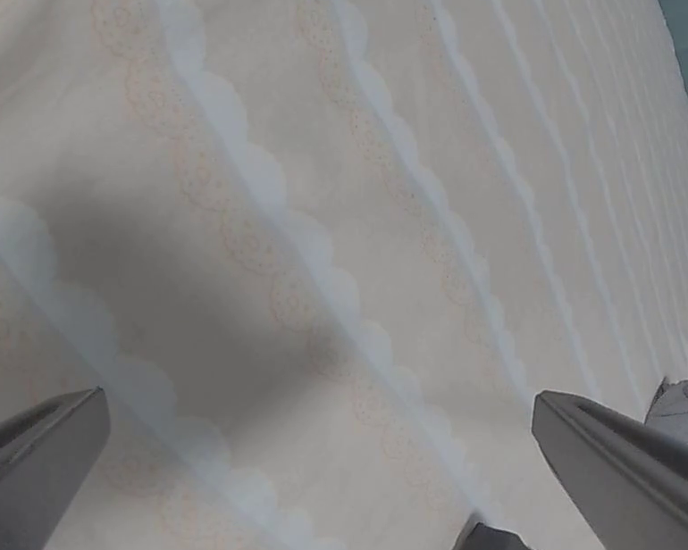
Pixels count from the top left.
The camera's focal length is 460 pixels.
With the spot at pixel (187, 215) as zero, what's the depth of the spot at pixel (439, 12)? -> 3.4 inches
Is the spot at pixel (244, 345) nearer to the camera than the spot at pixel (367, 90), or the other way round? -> the spot at pixel (244, 345)
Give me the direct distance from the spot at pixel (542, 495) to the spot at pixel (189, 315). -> 11.9 inches
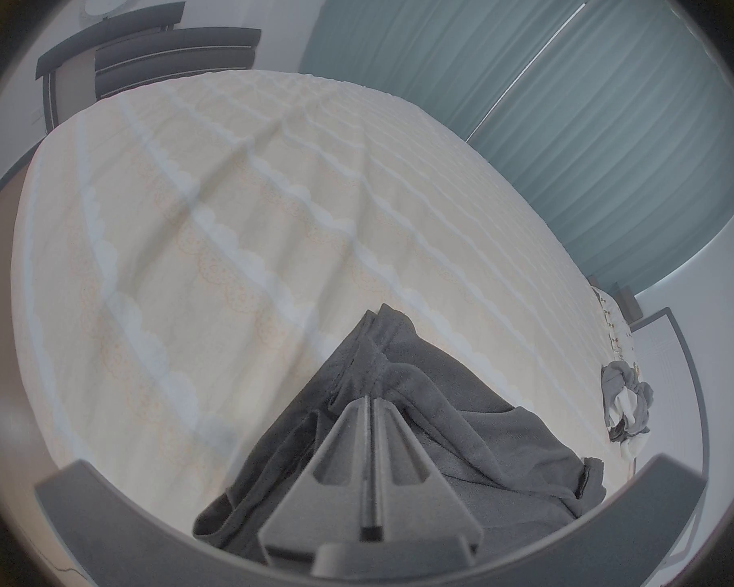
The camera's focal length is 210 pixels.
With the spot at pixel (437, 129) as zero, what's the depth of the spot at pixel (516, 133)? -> 9.0 inches
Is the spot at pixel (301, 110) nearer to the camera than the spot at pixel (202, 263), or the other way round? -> the spot at pixel (202, 263)
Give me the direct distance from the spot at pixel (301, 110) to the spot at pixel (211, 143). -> 6.8 inches
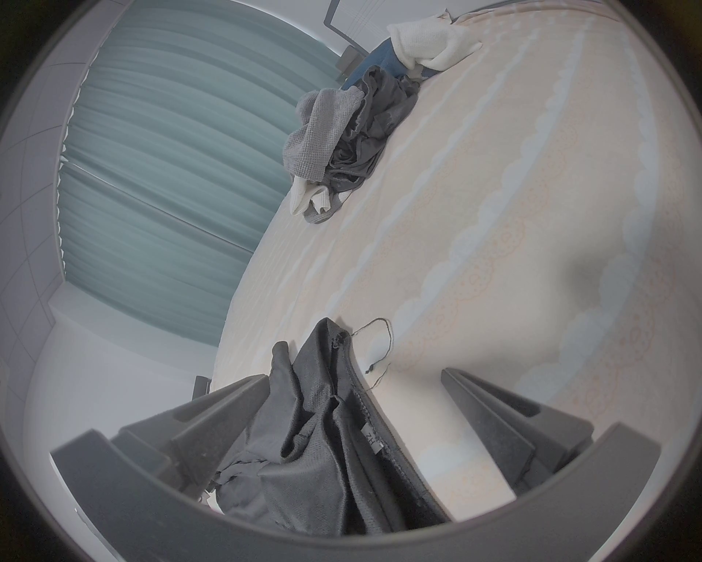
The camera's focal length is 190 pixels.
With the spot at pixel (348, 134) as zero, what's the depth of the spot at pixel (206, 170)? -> 34.2 inches
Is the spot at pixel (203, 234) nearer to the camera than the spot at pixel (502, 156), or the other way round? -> the spot at pixel (502, 156)
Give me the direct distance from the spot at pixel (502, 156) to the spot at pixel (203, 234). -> 74.5 inches
